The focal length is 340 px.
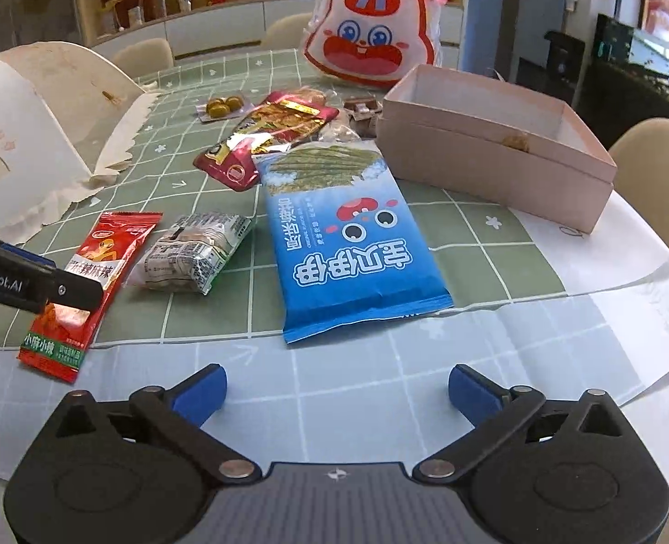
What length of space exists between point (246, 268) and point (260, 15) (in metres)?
1.377

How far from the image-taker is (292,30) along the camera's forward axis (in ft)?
2.909

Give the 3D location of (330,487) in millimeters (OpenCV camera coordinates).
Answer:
(-1, 37, 50)

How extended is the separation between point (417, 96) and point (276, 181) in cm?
27.4

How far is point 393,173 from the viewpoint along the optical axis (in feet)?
0.891

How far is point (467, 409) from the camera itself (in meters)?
0.113

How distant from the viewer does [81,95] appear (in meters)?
0.342

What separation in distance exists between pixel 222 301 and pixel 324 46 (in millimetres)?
455

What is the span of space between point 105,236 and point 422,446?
0.819 feet

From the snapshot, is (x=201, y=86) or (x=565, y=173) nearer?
(x=565, y=173)

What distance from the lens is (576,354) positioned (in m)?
0.155

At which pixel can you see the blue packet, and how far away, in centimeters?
(350, 249), 18.6 centimeters

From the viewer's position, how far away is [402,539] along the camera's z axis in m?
0.037

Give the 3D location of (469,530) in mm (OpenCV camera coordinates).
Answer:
(20, 38, 37)

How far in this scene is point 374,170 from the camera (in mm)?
219

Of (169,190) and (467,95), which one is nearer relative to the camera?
(169,190)

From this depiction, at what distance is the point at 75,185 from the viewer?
0.283 m

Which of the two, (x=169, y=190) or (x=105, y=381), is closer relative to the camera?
(x=105, y=381)
